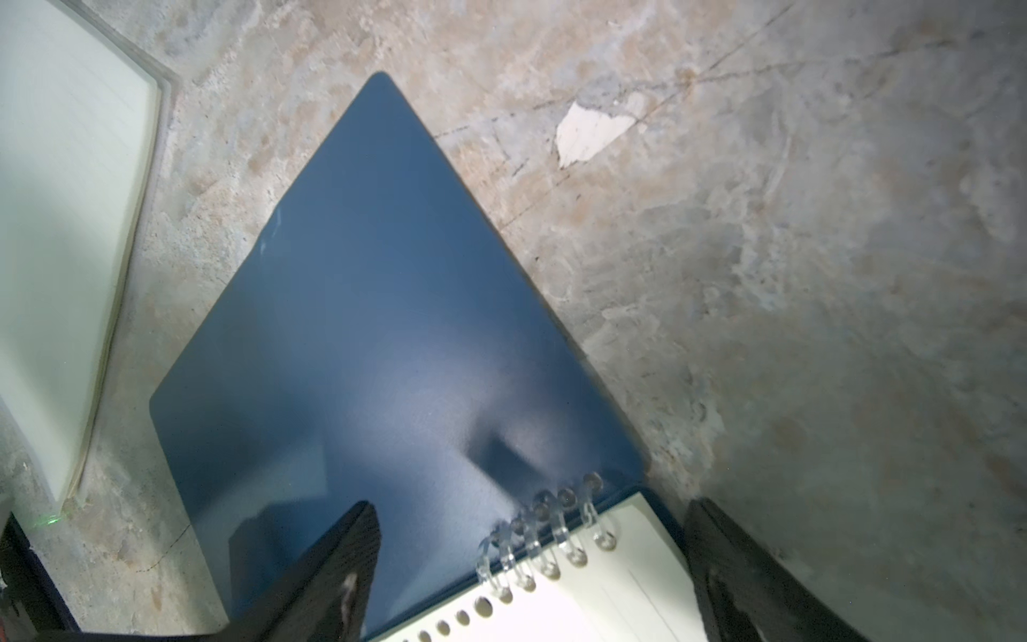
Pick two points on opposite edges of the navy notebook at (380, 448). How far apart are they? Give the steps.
Real size: about 14.7 cm
Edge pixels: (252, 251), (466, 581)
Size in pixels = sqrt((466 - 252)^2 + (581 - 251)^2) = 393 px
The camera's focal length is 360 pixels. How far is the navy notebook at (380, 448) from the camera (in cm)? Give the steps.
Depth = focal length * real size / size in pixels = 360 * 14.7 / 393 = 13.5 cm
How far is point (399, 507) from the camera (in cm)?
13.1
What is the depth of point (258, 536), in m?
0.161
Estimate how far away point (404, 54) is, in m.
0.121
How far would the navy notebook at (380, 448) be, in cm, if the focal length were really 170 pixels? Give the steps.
Depth = focal length * real size / size in pixels = 170 * 14.7 / 393 = 6.4 cm
